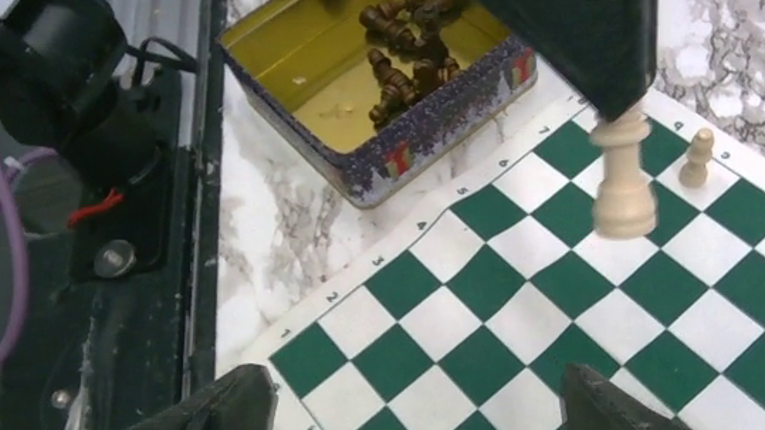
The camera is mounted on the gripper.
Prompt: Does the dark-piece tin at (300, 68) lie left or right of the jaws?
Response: Relative to the gripper, the dark-piece tin at (300, 68) is on the left.

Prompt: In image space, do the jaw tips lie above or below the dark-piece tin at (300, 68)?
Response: In the picture, the jaw tips are below the dark-piece tin at (300, 68).

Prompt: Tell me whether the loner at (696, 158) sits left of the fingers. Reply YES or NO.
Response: NO

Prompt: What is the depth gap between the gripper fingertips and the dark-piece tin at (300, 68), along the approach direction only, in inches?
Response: The remaining forward travel before the fingers are even with the dark-piece tin at (300, 68) is 14.7 in.

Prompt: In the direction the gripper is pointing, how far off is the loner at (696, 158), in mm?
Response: Along the gripper's pointing direction, the loner at (696, 158) lies ahead of the fingertips by 216 mm.

